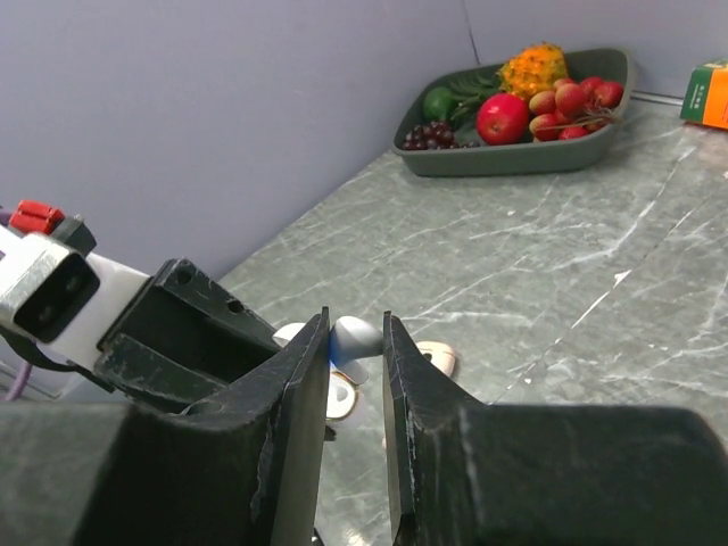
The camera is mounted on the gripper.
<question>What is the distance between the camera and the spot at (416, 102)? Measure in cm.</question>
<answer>81.7</answer>
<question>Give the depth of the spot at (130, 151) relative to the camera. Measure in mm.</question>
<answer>662</answer>
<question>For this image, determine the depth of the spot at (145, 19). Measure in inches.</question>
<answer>23.8</answer>
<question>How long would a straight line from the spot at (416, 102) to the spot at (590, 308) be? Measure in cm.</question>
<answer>50.8</answer>
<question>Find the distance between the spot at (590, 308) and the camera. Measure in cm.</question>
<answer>48.1</answer>
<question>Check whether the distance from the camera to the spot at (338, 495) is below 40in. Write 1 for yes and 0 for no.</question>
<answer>1</answer>
